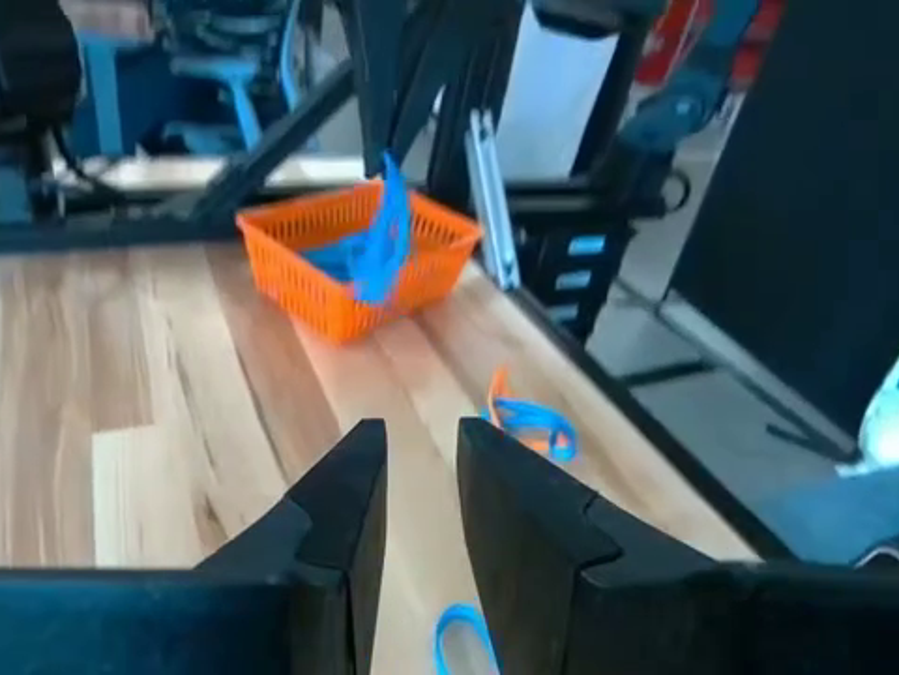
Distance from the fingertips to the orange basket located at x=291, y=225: 36.9cm.
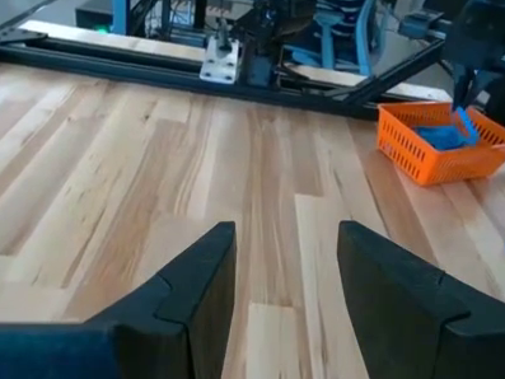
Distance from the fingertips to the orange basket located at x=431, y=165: 39.5cm.
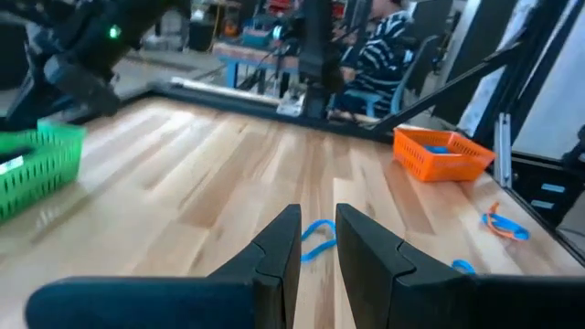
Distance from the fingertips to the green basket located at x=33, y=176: 31.5cm.
